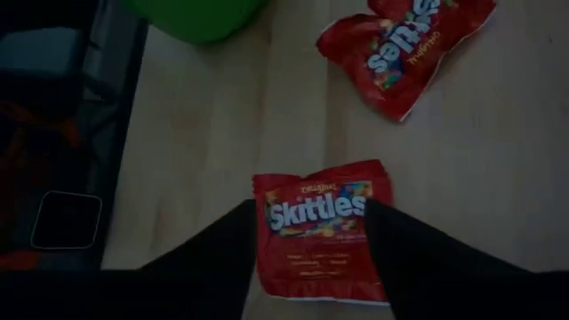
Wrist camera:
How much farther from the camera is the spot at pixel (459, 115) than the spot at pixel (220, 226)? No need to be exact.

around 70 mm

How far back from the spot at pixel (404, 114) is the spot at pixel (114, 38) along the optical axis? No need to be exact.

around 160 mm

Quick one: the spot at pixel (253, 75) nearer the lens than the spot at pixel (462, 28)?

no

